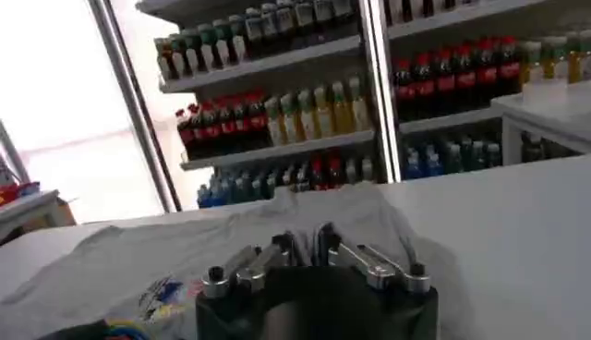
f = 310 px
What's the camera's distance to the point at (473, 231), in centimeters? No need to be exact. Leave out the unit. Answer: 34
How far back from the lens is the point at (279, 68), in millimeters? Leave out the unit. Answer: 1513
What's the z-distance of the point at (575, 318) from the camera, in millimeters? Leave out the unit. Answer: 217
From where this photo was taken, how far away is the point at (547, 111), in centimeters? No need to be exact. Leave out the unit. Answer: 72
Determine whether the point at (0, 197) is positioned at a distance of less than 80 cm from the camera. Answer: No.
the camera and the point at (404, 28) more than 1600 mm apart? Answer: No.
